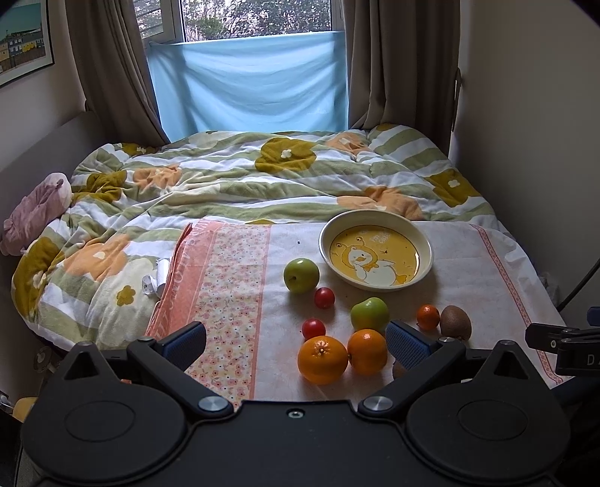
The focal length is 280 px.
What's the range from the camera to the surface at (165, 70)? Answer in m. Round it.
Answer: ~1.25m
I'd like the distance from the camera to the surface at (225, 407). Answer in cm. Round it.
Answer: ~6cm
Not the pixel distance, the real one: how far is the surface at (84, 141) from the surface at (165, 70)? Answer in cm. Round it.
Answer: ~63cm
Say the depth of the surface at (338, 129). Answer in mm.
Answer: ~1540mm
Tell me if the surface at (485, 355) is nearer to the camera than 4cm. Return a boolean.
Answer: false
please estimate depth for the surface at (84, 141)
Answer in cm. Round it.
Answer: ~110cm
